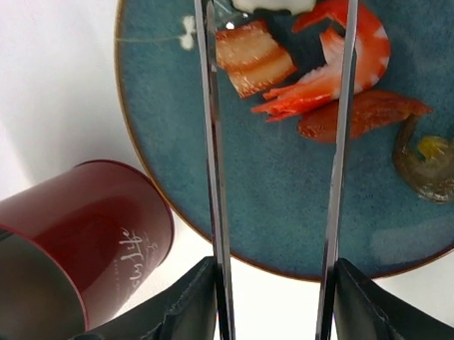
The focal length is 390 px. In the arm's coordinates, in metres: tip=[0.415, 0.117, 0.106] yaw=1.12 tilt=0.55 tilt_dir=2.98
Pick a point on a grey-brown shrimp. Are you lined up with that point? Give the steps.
Grey-brown shrimp: at (449, 171)
Spot straight below the gripper: (300, 200)
Gap right in the image ≈ 0.076 m
Gap up in the image ≈ 0.022 m
Image right, in the arm's axes = (cos(yaw), sin(yaw)) = (cos(1.12), sin(1.12)) = (0.436, 0.900)
Image up, in the arm's axes = (-sin(yaw), cos(yaw)) = (-0.900, 0.436)
Move = gap right × image right + gap up × image up = 0.076 × (0.436, 0.900) + 0.022 × (-0.900, 0.436) = (0.013, 0.078) m
Goal = tip + move = (0.415, 0.117) + (0.013, 0.078) = (0.428, 0.195) m
Distance to move = √(0.013² + 0.078²) = 0.079 m
Lined up (within 0.02 m)? 0.079 ≥ 0.02, so no
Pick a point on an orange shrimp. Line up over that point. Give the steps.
Orange shrimp: at (316, 89)
Spot straight below the gripper: (300, 200)
Gap right in the image ≈ 0.008 m
Gap up in the image ≈ 0.062 m
Image right, in the arm's axes = (cos(yaw), sin(yaw)) = (cos(1.12), sin(1.12)) = (0.436, 0.900)
Image up, in the arm's axes = (-sin(yaw), cos(yaw)) = (-0.900, 0.436)
Move = gap right × image right + gap up × image up = 0.008 × (0.436, 0.900) + 0.062 × (-0.900, 0.436) = (-0.052, 0.034) m
Goal = tip + move = (0.415, 0.117) + (-0.052, 0.034) = (0.363, 0.151) m
Distance to move = √((-0.052)² + 0.034²) = 0.062 m
Lined up before the move (within 0.02 m)? 0.062 ≥ 0.02, so no
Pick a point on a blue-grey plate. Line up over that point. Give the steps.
Blue-grey plate: at (449, 21)
Spot straight below the gripper: (300, 200)
Gap right in the image ≈ 0.069 m
Gap up in the image ≈ 0.092 m
Image right, in the arm's axes = (cos(yaw), sin(yaw)) = (cos(1.12), sin(1.12)) = (0.436, 0.900)
Image up, in the arm's axes = (-sin(yaw), cos(yaw)) = (-0.900, 0.436)
Move = gap right × image right + gap up × image up = 0.069 × (0.436, 0.900) + 0.092 × (-0.900, 0.436) = (-0.053, 0.102) m
Goal = tip + move = (0.415, 0.117) + (-0.053, 0.102) = (0.362, 0.219) m
Distance to move = √((-0.053)² + 0.102²) = 0.115 m
Lined up before the move (within 0.02 m)? 0.115 ≥ 0.02, so no
